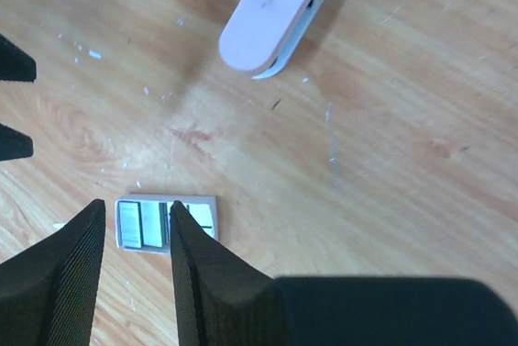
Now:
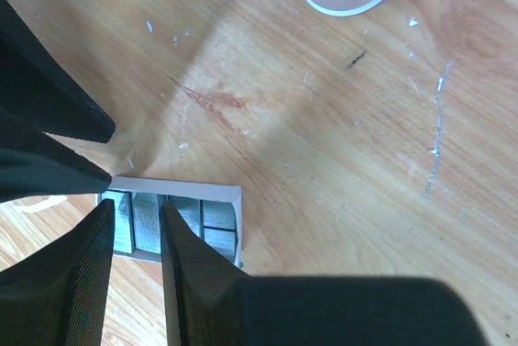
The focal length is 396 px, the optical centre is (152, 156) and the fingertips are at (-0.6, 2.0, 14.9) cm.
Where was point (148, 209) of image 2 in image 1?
[152, 214]
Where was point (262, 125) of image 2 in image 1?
[223, 150]
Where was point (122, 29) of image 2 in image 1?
[129, 94]
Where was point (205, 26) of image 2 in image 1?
[181, 88]
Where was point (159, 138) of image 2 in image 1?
[157, 164]
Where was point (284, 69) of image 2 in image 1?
[233, 113]
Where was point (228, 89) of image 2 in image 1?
[199, 128]
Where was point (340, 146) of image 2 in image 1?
[274, 161]
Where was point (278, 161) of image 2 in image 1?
[236, 175]
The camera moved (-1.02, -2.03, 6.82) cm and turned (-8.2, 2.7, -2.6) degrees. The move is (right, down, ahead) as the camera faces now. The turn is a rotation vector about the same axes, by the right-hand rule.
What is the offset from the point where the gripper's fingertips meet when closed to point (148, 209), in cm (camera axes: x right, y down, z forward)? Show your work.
Match in image 1: (152, 214)
Lens distortion: small
Without the rotation = (152, 214) rotated by (8.2, -2.7, 2.6) degrees = (132, 156)
Shift in y = 156 - 209 = -53 px
Pixels from centre = 156 - 156 = 0 px
Depth = (focal length * move down - pixels from centre * move ahead) / shift = (396 * (-2.03) - 0 * 6.82) / (-53) = (-803.88 - 0) / (-53) = -803.88 / (-53) = 15.2 cm
Right of the camera = (x - centre x) * depth / focal length = (148 - 152) * 15.2 / 396 = -0.2 cm
Down from the camera = (y - centre y) * depth / focal length = (209 - 156) * 15.2 / 396 = 2.0 cm
From the fingertips = (right, down, depth) - fingertips = (-0.2, 2.0, 15.2) - (-0.6, 2.0, 14.9) = (0.4, 0.0, 0.3) cm
Would the fingertips close on that exact spot? yes
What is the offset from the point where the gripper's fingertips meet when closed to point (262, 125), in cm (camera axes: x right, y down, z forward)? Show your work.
Match in image 1: (223, 150)
Lens distortion: small
Without the rotation = (223, 150) rotated by (8.2, -2.7, 2.6) degrees = (206, 96)
Shift in x = 206 - 262 = -56 px
Pixels from centre = 206 - 152 = 54 px
Depth = (focal length * move right - pixels from centre * move ahead) / shift = (396 * (-1.02) - 54 * 6.82) / (-56) = (-403.92 - 368.28) / (-56) = -772.2 / (-56) = 13.8 cm
Right of the camera = (x - centre x) * depth / focal length = (262 - 152) * 13.8 / 396 = 3.8 cm
Down from the camera = (y - centre y) * depth / focal length = (125 - 156) * 13.8 / 396 = -1.1 cm
From the fingertips = (right, down, depth) - fingertips = (3.8, -1.1, 13.8) - (-0.6, 2.0, 14.9) = (4.4, -3.1, -1.1) cm
Would the fingertips close on that exact spot? no
